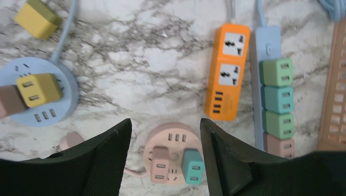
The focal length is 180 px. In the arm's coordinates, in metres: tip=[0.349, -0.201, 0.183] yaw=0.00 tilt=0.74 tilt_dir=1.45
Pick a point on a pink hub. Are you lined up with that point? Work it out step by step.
Pink hub: at (173, 141)
Going straight down, the gripper lands at: (158, 96)
Error right in the image: about 0.023 m
Error up in the image: about -0.073 m
Image right, in the arm's axes = (cos(yaw), sin(yaw)) = (cos(0.00), sin(0.00)) = (1.000, 0.000)
Image up, in the arm's axes = (-sin(yaw), cos(yaw)) = (0.000, 1.000)
Move = error right * image right + error up * image up = 0.023 * (1.000, 0.000) + (-0.073) * (0.000, 1.000) = (0.023, -0.073) m
Goal = tip + move = (0.349, -0.201) + (0.023, -0.073) = (0.372, -0.274) m
Distance to move = sqrt(0.023^2 + (-0.073)^2) = 0.077 m
Lined up (within 0.02 m)? 0.077 >= 0.02, so no
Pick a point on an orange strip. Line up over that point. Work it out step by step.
Orange strip: at (224, 106)
Going straight down, the gripper lands at: (158, 96)
Error right in the image: about 0.110 m
Error up in the image: about -0.014 m
Image right, in the arm's axes = (cos(yaw), sin(yaw)) = (cos(0.00), sin(0.00)) = (1.000, 0.000)
Image up, in the arm's axes = (-sin(yaw), cos(yaw)) = (0.000, 1.000)
Move = error right * image right + error up * image up = 0.110 * (1.000, 0.000) + (-0.014) * (0.000, 1.000) = (0.110, -0.014) m
Goal = tip + move = (0.349, -0.201) + (0.110, -0.014) = (0.459, -0.215) m
Distance to move = sqrt(0.110^2 + (-0.014)^2) = 0.111 m
Lined up to begin with (within 0.02 m)? 0.111 >= 0.02, so no
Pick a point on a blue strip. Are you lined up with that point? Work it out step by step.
Blue strip: at (267, 43)
Going straight down, the gripper lands at: (158, 96)
Error right in the image: about 0.181 m
Error up in the image: about 0.091 m
Image right, in the arm's axes = (cos(yaw), sin(yaw)) = (cos(0.00), sin(0.00)) = (1.000, 0.000)
Image up, in the arm's axes = (-sin(yaw), cos(yaw)) = (0.000, 1.000)
Move = error right * image right + error up * image up = 0.181 * (1.000, 0.000) + 0.091 * (0.000, 1.000) = (0.181, 0.091) m
Goal = tip + move = (0.349, -0.201) + (0.181, 0.091) = (0.530, -0.110) m
Distance to move = sqrt(0.181^2 + 0.091^2) = 0.203 m
Lined up (within 0.02 m)? 0.203 >= 0.02, so no
